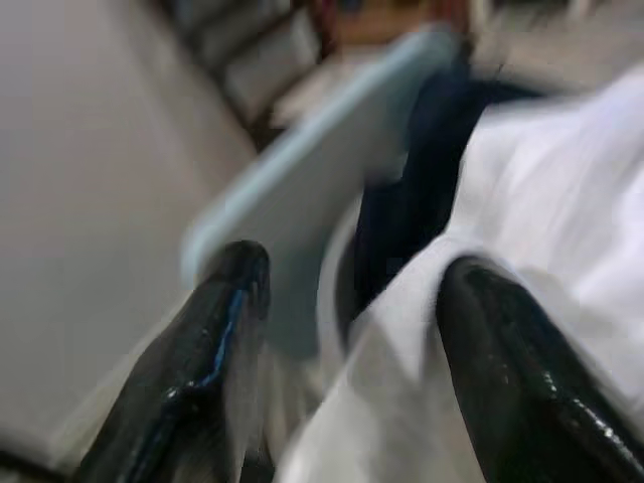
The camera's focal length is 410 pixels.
From the camera's point of view, is the surface at x=419, y=338 or the surface at x=118, y=183 farther away?
A) the surface at x=118, y=183 B) the surface at x=419, y=338
A
What's the camera's distance to the surface at x=392, y=56?
A) 18.4 centimeters B) 38.9 centimeters
B
Is the surface at x=190, y=311 in front of the surface at x=61, y=398, as seen from the camera?
A) No B) Yes
B
Tell me if the surface at x=69, y=159 is nearer to the camera than 100 centimeters.
A) No B) Yes
B
The surface at x=590, y=298 — depth?
A) 15.9 centimeters B) 9.6 centimeters
B
